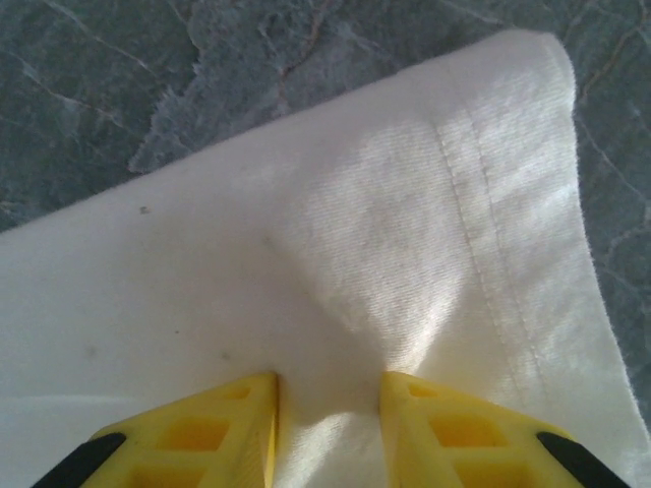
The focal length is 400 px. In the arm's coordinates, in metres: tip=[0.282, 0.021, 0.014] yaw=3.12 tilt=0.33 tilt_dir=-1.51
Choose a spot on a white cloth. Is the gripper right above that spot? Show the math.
White cloth: at (392, 228)
Where the gripper would land: (331, 390)
Gap right in the image ≈ 0.013 m
Gap up in the image ≈ 0.038 m
Image right, in the arm's axes = (cos(yaw), sin(yaw)) = (cos(3.12), sin(3.12)) = (-1.000, 0.022)
Image up, in the arm's axes = (-sin(yaw), cos(yaw)) = (-0.022, -1.000)
Move = gap right × image right + gap up × image up = 0.013 × (-1.000, 0.022) + 0.038 × (-0.022, -1.000) = (-0.014, -0.038) m
Target = tip + move = (0.282, 0.021) + (-0.014, -0.038) = (0.268, -0.017) m
Length of the move = √((-0.014)² + (-0.038)²) = 0.040 m
Lined up (within 0.02 m)? 0.040 ≥ 0.02, so no
